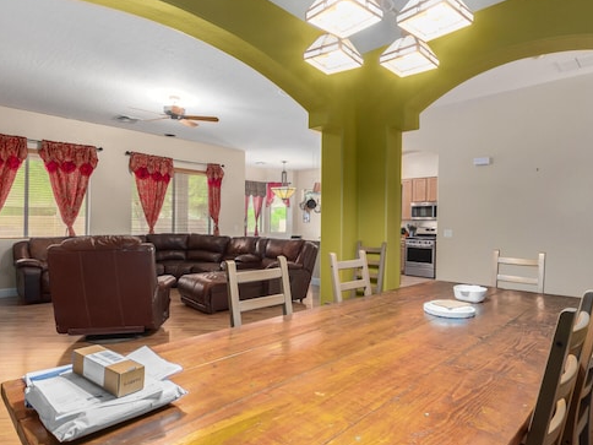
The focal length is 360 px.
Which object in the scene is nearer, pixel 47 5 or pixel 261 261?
pixel 47 5

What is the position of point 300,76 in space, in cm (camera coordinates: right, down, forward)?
(4, -116, 290)

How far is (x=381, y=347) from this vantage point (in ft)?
4.20

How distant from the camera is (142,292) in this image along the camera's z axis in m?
3.69

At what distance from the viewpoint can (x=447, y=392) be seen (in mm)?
940

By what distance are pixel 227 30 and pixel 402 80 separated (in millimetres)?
1567

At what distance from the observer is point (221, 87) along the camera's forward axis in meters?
4.61

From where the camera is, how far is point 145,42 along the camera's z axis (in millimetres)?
3502

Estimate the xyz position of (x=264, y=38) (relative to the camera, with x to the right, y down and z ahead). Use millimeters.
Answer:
(-223, -1308, 2605)

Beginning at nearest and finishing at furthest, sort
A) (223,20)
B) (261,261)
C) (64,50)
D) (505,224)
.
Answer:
1. (223,20)
2. (64,50)
3. (505,224)
4. (261,261)

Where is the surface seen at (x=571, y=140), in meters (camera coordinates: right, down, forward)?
(3.19, -0.95, 3.98)

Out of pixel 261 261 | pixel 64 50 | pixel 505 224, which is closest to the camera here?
pixel 64 50

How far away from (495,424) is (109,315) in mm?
3689

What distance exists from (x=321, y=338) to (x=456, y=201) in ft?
13.7

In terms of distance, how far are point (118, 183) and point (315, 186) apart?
440 cm

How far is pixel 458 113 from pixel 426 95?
88.7 inches

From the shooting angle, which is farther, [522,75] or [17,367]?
[522,75]

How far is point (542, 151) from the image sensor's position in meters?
4.18

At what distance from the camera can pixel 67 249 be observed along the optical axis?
139 inches

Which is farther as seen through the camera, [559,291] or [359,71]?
[559,291]

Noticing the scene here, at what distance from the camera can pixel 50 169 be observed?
6.17 meters

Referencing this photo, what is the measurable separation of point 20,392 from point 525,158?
5010mm

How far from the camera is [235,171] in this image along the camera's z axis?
8.72 m
